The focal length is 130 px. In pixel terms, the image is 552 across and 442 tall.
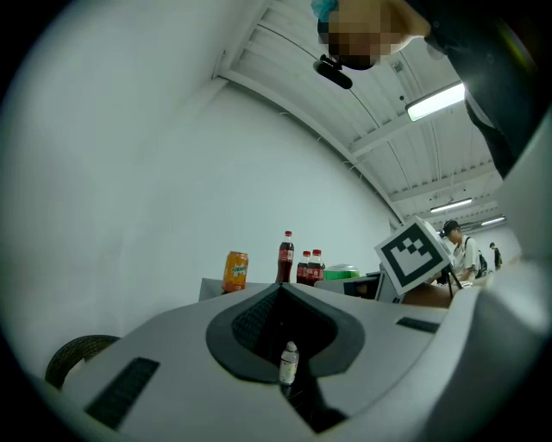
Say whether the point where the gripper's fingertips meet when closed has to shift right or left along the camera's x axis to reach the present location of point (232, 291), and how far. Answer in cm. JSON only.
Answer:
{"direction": "left", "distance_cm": 12.3}

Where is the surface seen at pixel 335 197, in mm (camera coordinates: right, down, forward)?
(681, -248, 1416)

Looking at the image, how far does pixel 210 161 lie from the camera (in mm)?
777

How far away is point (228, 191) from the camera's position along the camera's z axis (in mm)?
812

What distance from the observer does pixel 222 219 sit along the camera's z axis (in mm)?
755

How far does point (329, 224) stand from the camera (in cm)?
126.6

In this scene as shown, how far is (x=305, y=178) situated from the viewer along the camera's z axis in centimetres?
121.7

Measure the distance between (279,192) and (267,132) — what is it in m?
0.63

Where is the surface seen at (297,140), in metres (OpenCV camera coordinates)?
(0.229, -0.861, 1.290)

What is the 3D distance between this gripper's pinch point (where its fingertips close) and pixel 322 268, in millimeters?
309

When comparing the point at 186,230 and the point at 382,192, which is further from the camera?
the point at 382,192

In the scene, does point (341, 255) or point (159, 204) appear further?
point (341, 255)

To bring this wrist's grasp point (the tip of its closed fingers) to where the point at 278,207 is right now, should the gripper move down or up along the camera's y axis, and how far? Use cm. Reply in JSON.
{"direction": "up", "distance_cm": 13.7}

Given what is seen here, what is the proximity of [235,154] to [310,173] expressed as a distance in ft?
2.50

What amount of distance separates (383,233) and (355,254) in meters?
1.32

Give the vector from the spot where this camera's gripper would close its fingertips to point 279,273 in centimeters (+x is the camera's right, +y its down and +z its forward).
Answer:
(0.6, 15.9, 37.1)

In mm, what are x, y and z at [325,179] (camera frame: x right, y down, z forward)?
(560, -439, 1388)

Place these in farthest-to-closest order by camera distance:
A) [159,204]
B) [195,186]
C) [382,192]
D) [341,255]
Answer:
1. [382,192]
2. [341,255]
3. [195,186]
4. [159,204]

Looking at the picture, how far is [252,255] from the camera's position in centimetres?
80.8

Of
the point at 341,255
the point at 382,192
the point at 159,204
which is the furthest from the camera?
the point at 382,192

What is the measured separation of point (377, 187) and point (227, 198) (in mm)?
2603

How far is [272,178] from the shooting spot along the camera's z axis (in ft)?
3.32

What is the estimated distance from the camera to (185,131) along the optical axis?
703mm

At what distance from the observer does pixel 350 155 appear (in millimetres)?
1592

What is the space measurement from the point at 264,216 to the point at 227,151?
0.55 metres

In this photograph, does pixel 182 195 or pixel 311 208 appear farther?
pixel 311 208

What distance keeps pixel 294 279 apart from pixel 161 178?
112.3 centimetres
